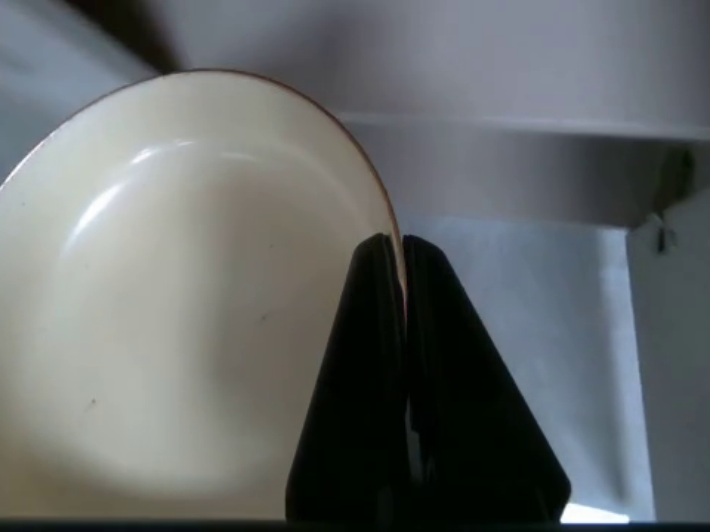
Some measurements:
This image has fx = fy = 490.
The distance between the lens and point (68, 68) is 26.6 centimetres.
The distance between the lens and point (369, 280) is 10.2 centimetres.
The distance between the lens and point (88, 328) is 16.0 centimetres.
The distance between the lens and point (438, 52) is 35.4 centimetres.
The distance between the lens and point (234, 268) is 15.7 centimetres.
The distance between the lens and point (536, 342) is 68.8 centimetres.
